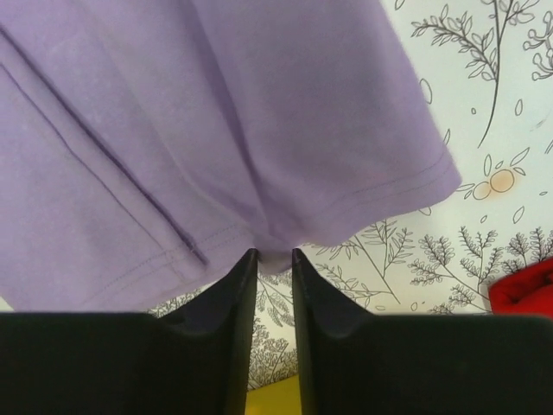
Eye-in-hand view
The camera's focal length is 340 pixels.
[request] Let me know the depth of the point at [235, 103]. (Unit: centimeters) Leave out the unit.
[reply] 14.5
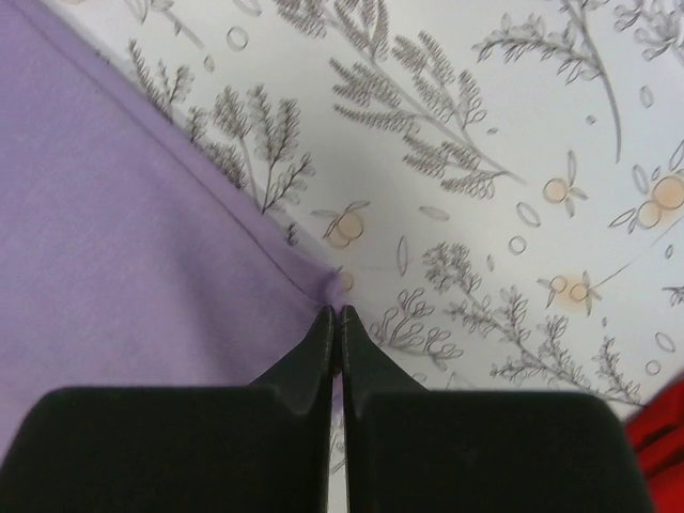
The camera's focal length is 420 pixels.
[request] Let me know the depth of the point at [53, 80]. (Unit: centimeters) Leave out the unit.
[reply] 12.9
